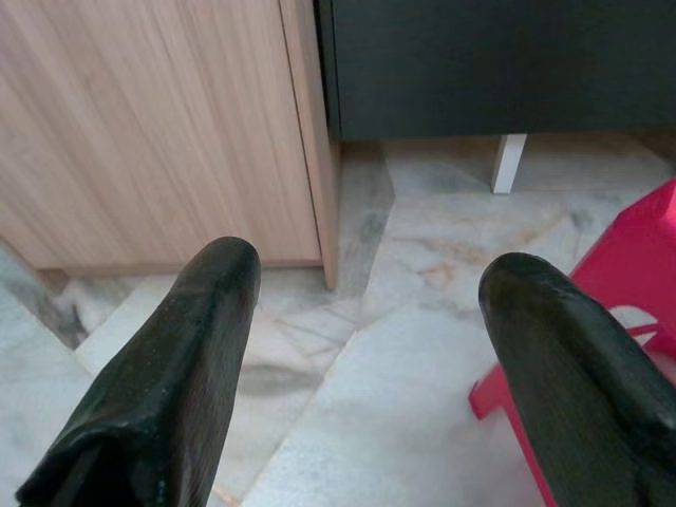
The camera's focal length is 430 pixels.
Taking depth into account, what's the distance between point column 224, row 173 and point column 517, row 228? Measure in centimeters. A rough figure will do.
They're about 63 cm apart.

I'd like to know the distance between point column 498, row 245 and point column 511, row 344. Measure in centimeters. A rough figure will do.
It's about 85 cm.

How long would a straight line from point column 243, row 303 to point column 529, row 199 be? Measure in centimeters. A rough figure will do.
About 101 cm, straight-line.

